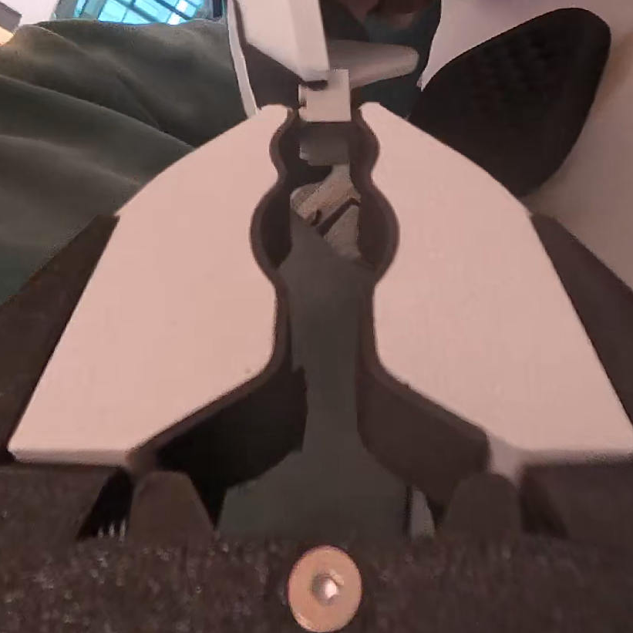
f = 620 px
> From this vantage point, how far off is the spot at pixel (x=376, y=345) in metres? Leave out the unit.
0.078
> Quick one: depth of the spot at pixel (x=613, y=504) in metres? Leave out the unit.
0.066
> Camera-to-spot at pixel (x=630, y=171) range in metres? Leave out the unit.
0.260
